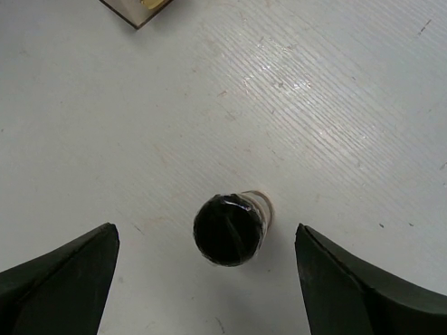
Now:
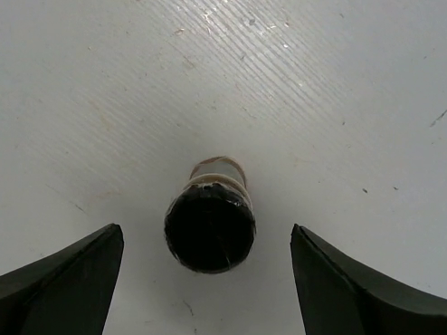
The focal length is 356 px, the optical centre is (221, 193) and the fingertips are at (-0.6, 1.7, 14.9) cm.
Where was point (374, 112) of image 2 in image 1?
[386, 156]
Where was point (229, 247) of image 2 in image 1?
[240, 243]
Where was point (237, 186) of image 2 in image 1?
[255, 203]
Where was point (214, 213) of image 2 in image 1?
[229, 215]
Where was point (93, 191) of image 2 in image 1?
[150, 215]
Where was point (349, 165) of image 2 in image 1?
[366, 201]
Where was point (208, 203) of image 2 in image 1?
[225, 207]
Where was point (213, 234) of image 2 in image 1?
[229, 232]
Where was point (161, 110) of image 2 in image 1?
[207, 152]
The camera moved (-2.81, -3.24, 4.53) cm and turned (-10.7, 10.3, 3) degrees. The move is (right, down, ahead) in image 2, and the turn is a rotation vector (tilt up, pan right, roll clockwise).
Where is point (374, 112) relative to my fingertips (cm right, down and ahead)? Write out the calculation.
In image 1: (386, 156)
Lens distortion: small
Without the rotation = (386, 156) rotated by (10.7, -10.3, -3) degrees = (314, 84)
Disparity in x = 314 − 374 = -60 px
Pixels from centre = 314 − 221 = 93 px
Depth = (focal length × move right − pixels from centre × move ahead) / disparity = (356 × (-2.81) − 93 × 4.53) / (-60) = (-1000.36 − 421.29) / (-60) = -1421.65 / (-60) = 23.7 cm
Right of the camera = (x − centre x) × depth / focal length = (374 − 221) × 23.7 / 356 = 10.2 cm
Down from the camera = (y − centre y) × depth / focal length = (112 − 193) × 23.7 / 356 = -5.4 cm
From the fingertips = (right, down, depth) − fingertips = (10.2, -5.4, 23.7) − (-0.6, 1.7, 14.9) = (10.8, -7.1, 8.8) cm
Between the fingers? no
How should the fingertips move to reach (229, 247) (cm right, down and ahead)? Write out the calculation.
In image 1: (240, 243)
Lens distortion: small
Without the rotation = (240, 243) rotated by (10.7, -10.3, -3) degrees = (177, 177)
Disparity in y = 177 − 247 = -70 px
Pixels from centre = 177 − 193 = -16 px
Depth = (focal length × move down − pixels from centre × move ahead) / disparity = (356 × (-3.24) − (-16) × 4.53) / (-70) = (-1153.44 − (-72.48)) / (-70) = -1080.96 / (-70) = 15.4 cm
Right of the camera = (x − centre x) × depth / focal length = (229 − 221) × 15.4 / 356 = 0.3 cm
Down from the camera = (y − centre y) × depth / focal length = (247 − 193) × 15.4 / 356 = 2.3 cm
From the fingertips = (right, down, depth) − fingertips = (0.3, 2.3, 15.4) − (-0.6, 1.7, 14.9) = (0.9, 0.6, 0.5) cm
Between the fingers? yes
